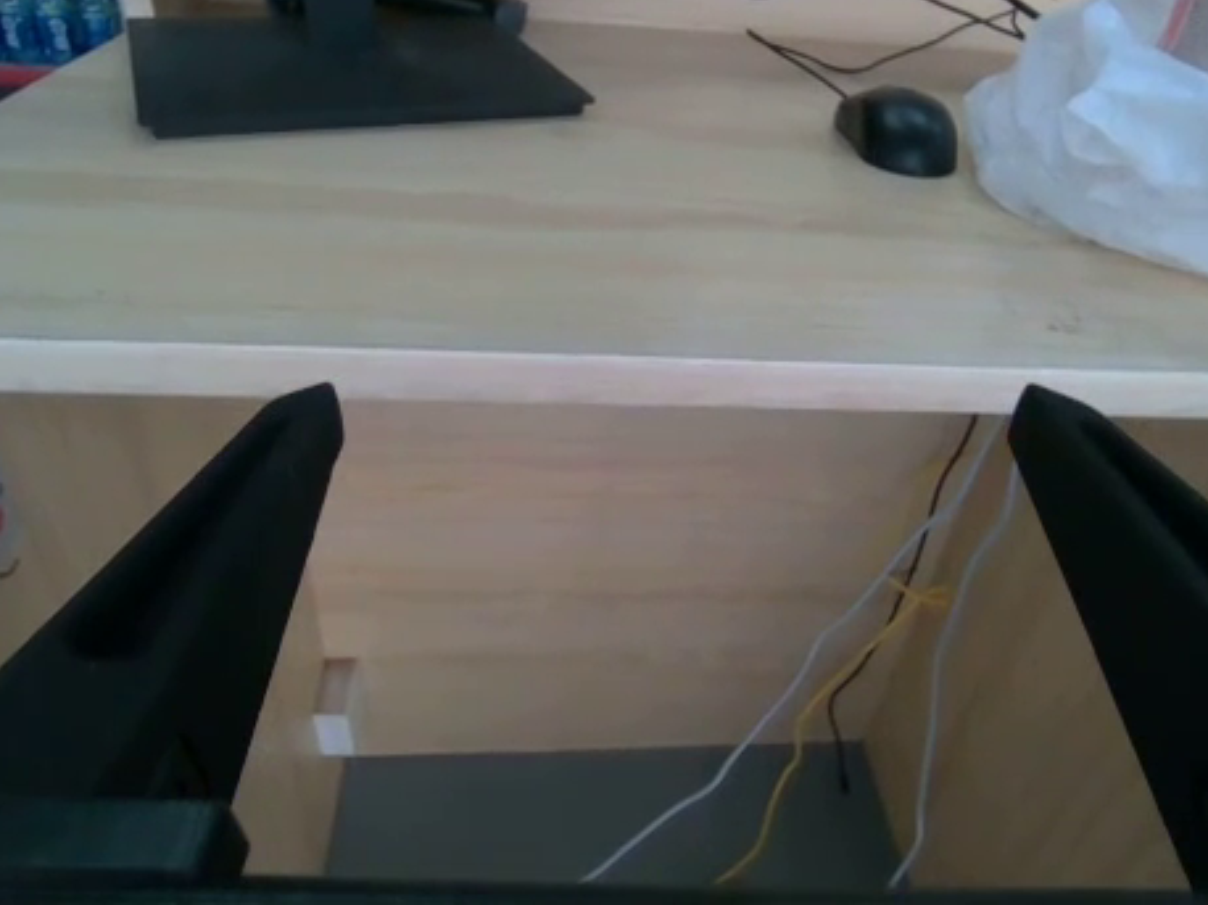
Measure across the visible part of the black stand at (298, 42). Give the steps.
Real span: about 22.5 cm
Edges: (130, 52), (520, 30)
Span in the image = sqrt((520 - 130)^2 + (52 - 30)^2) = 391 px
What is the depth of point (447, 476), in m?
0.884
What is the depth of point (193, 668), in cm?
8.2
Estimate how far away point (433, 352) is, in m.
0.264
